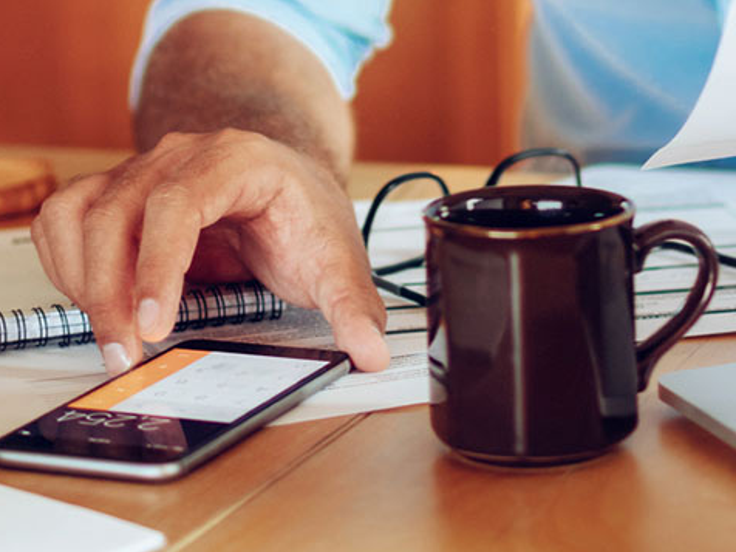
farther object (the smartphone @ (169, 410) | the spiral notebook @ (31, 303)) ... spiral notebook
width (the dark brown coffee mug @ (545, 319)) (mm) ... 77
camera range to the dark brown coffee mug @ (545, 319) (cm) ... 64.7
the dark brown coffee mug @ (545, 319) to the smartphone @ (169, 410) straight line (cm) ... 14.4
